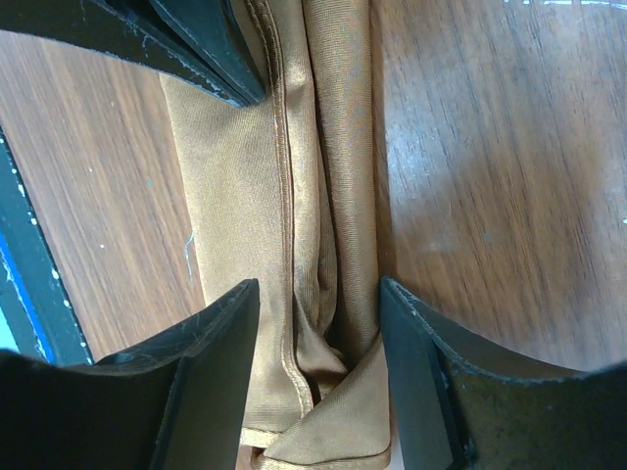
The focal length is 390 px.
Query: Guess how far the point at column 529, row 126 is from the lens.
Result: 0.11 meters
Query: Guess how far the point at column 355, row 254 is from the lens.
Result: 0.14 meters
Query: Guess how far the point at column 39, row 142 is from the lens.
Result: 0.25 meters
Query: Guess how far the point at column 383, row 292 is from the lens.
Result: 0.14 meters
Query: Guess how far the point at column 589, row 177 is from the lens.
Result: 0.11 meters
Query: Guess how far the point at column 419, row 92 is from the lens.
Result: 0.13 meters
